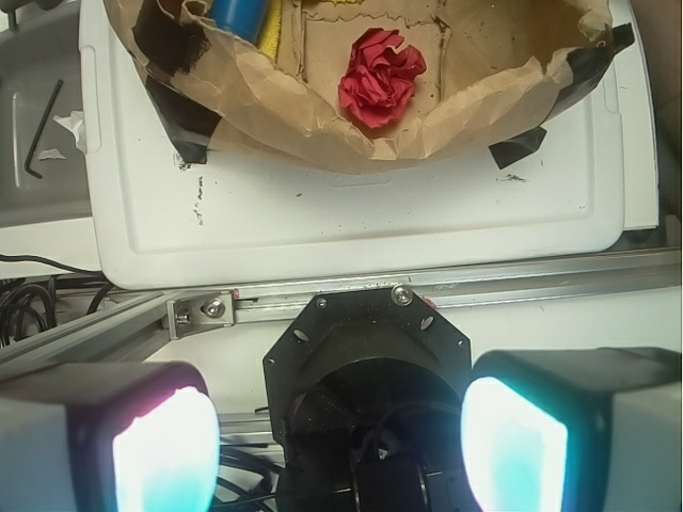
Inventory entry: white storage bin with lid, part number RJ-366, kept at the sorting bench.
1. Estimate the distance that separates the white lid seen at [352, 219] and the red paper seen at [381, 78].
Approx. 100 mm
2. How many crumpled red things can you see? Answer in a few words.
Just one.
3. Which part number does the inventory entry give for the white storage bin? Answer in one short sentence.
The part number given for the white storage bin is RJ-366.
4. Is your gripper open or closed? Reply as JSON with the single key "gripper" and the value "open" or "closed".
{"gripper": "open"}
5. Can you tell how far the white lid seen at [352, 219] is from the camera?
Approx. 266 mm
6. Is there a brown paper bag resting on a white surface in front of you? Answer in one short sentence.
Yes, a brown paper bag is resting on a white surface.
